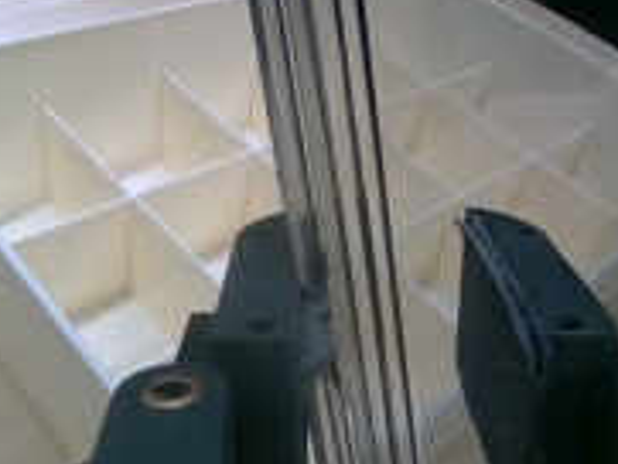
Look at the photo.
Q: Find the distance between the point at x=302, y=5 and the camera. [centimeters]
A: Close to 7.6 cm.
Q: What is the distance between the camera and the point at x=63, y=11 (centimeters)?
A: The depth is 44.0 cm.
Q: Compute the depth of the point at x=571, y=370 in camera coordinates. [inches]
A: 3.0 in.
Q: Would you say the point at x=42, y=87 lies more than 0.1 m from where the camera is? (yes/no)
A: yes
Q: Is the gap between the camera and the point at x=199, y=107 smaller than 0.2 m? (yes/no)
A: no
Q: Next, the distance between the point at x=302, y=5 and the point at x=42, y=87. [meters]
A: About 0.237 m, straight-line.
